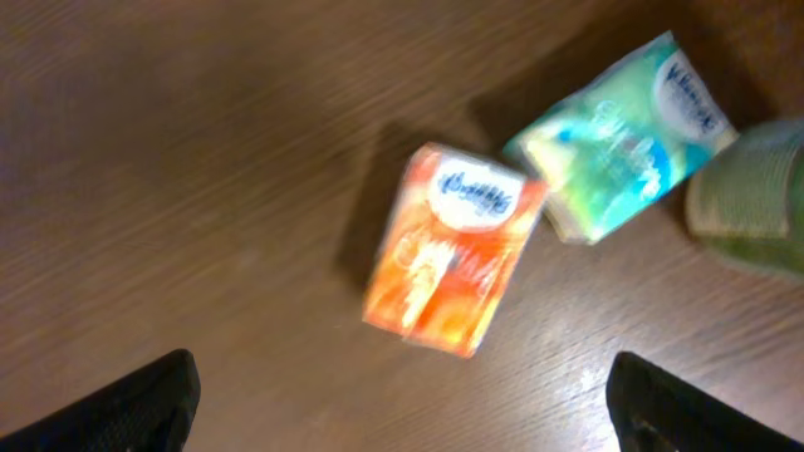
If the wrist rolled 180 degrees so the camera is upside down, would the orange pack show up to the left or right of the mint-green soft packet at pixel 623,138?
[A] right
[B] left
-> [A] right
Which direction, right or left, in the image should the mint-green soft packet at pixel 623,138 be carried to place it onto the orange pack?
[A] right
[B] left
-> [B] left
If a gradient fades the image to black at its top edge, which of the mint-green soft packet at pixel 623,138 or the orange pack would be dimmed more?
[A] the orange pack
[B] the mint-green soft packet
-> [B] the mint-green soft packet
